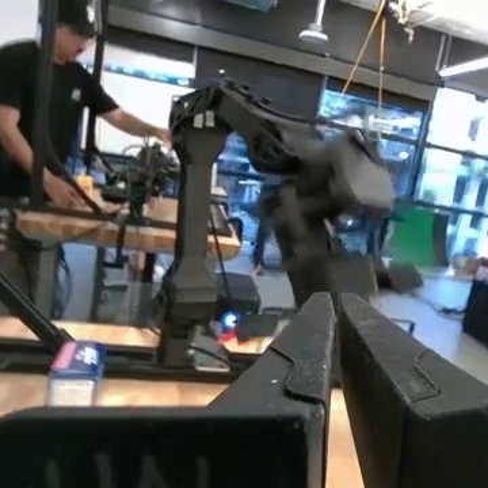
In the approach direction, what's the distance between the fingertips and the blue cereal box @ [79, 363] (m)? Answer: Roughly 0.277 m ahead of the tips.
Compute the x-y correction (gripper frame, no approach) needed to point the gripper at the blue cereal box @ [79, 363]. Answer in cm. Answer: It's 23.7 cm to the left and 21.8 cm down in the gripper's frame.
